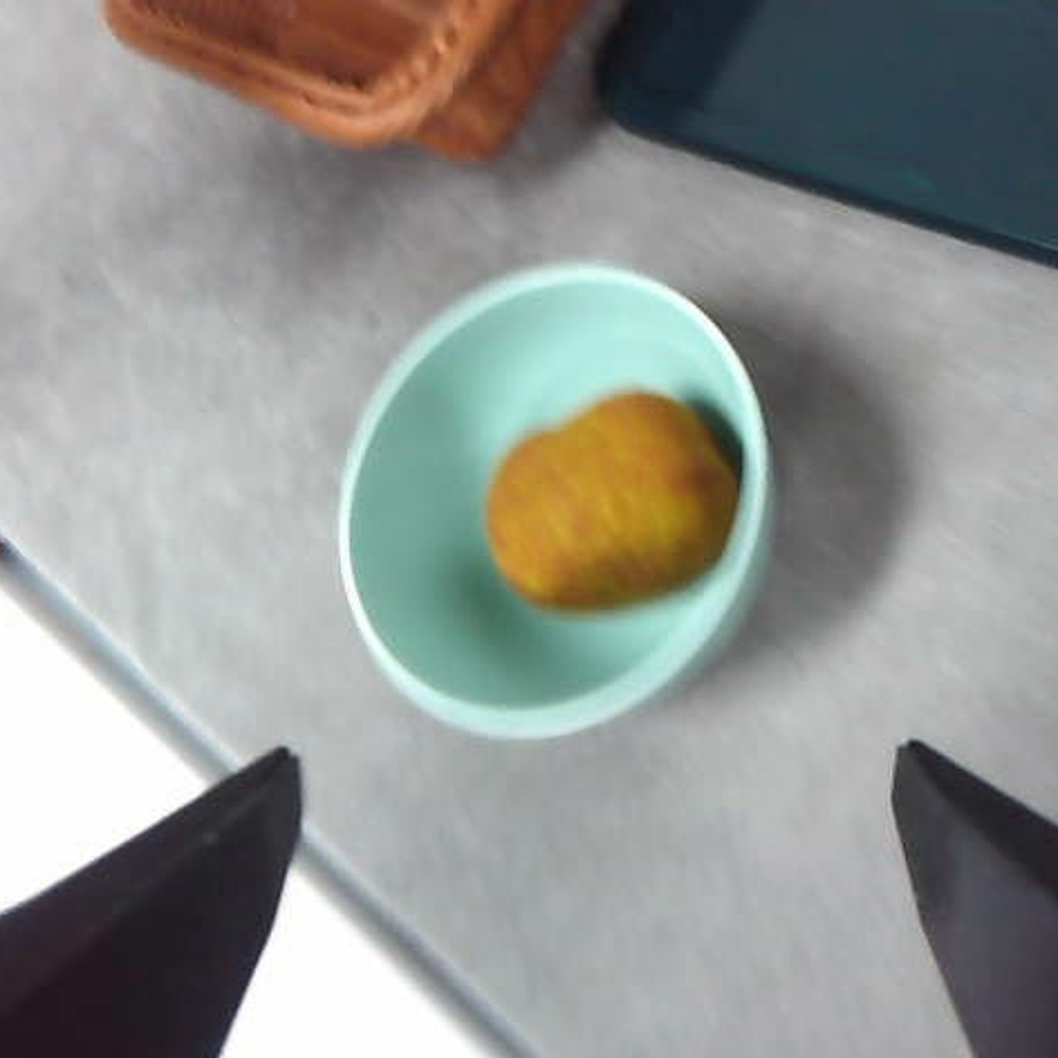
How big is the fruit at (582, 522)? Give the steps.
True size ≈ 6.6 cm
Opposite edges: (499, 564), (719, 454)
Apparent size = √((719 − 499)² + (564 − 454)²) = 246 px
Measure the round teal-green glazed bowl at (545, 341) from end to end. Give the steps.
True size ≈ 12.3 cm
Opposite edges: (348, 602), (757, 398)
Apparent size = √((757 − 348)² + (602 − 398)²) = 457 px
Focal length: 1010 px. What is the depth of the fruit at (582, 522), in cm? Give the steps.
Depth = focal length × true size ÷ apparent size = 1010 × 6.6 ÷ 246 = 27.1 cm
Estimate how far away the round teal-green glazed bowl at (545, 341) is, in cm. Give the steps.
Depth = focal length × true size ÷ apparent size = 1010 × 12.3 ÷ 457 = 27.2 cm
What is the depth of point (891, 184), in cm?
29.0
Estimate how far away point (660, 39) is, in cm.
34.2
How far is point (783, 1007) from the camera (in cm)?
24.8
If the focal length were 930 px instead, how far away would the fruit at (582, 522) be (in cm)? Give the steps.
Depth = focal length × true size ÷ apparent size = 930 × 6.6 ÷ 246 = 25.0 cm
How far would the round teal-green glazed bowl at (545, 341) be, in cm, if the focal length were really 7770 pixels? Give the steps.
Depth = focal length × true size ÷ apparent size = 7770 × 12.3 ÷ 457 = 209.1 cm
